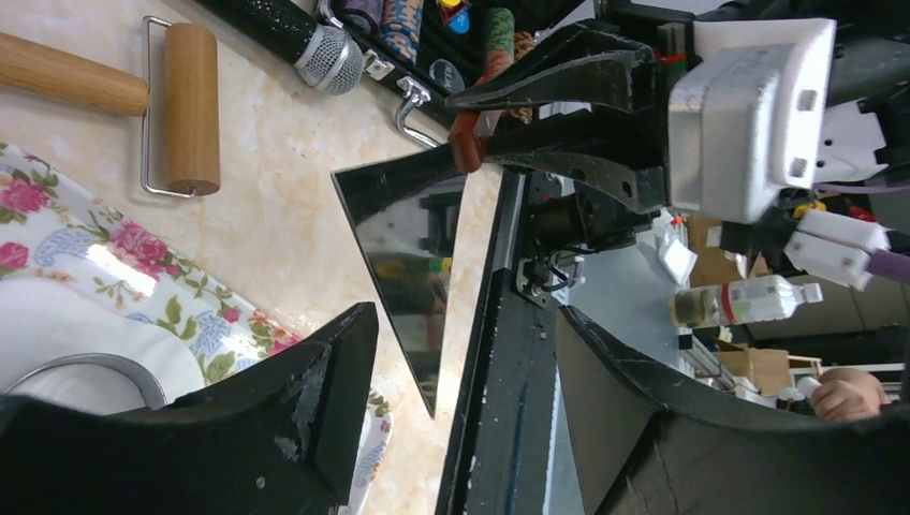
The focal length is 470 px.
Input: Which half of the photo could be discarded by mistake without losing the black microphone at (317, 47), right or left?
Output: Right
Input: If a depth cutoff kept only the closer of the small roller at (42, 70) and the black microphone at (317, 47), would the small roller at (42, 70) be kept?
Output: Yes
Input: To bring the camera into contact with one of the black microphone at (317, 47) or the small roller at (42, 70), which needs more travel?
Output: The black microphone
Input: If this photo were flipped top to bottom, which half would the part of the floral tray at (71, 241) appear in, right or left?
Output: Left
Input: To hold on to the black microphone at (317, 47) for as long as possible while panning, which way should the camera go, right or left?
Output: Left
